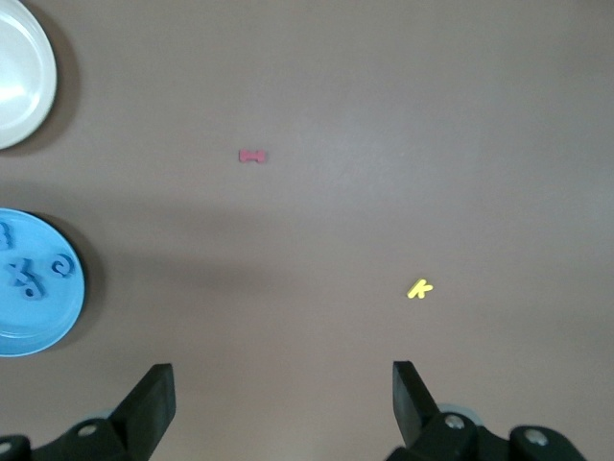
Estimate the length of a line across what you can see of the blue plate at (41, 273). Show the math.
Real size ≈ 17.1 cm
Edges: (42, 221), (42, 349)
Apparent size = 349 - 221 = 128 px
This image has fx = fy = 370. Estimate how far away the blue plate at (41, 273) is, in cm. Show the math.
Depth = focal length · real size / apparent size = 370 · 17.1 / 128 = 49.4 cm
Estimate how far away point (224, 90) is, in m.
0.49
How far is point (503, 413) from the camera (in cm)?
58.3
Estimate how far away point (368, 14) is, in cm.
48.2
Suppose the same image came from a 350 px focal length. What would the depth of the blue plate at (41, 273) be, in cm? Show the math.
Depth = focal length · real size / apparent size = 350 · 17.1 / 128 = 46.8 cm
